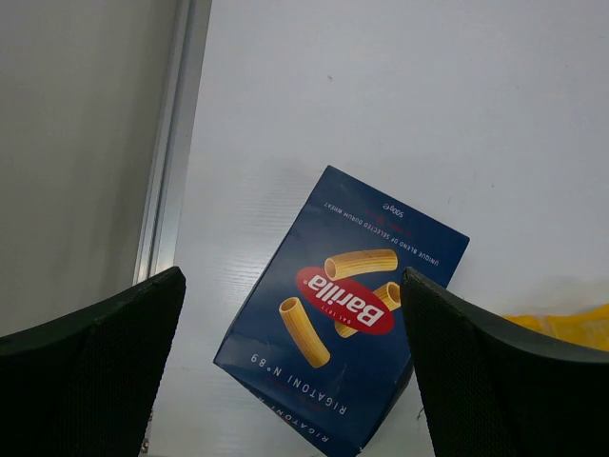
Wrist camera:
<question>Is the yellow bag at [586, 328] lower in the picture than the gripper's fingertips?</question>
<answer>Yes.</answer>
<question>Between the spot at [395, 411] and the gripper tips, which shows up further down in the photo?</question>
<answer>The spot at [395, 411].</answer>
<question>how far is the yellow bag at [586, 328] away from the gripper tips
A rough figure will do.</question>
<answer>0.32 m.</answer>
